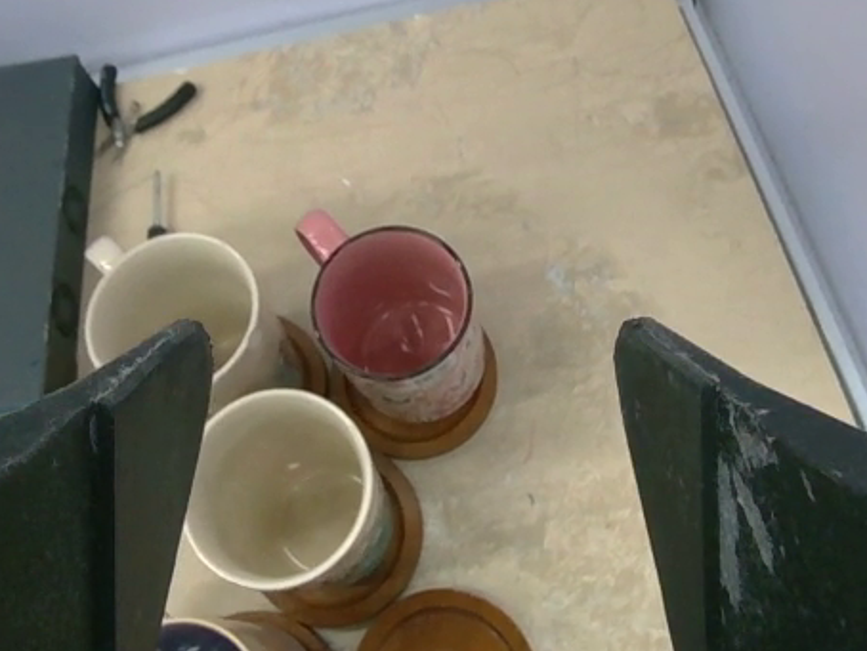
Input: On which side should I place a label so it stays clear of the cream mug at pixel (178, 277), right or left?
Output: Right.
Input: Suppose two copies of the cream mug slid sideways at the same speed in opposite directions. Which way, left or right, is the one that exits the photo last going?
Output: Right.
